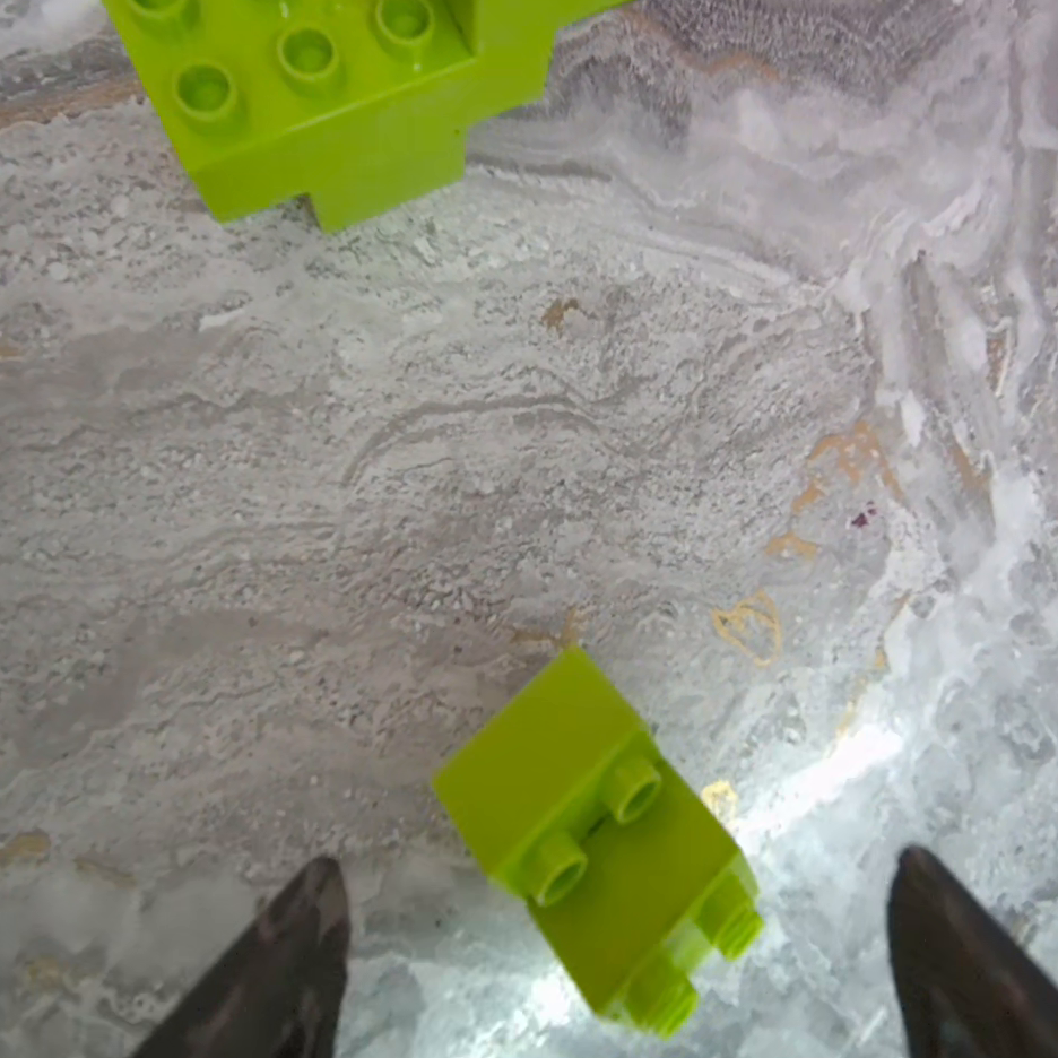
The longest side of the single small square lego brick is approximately 5 cm.
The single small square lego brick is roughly 3 cm across.
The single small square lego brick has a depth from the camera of 12 cm.
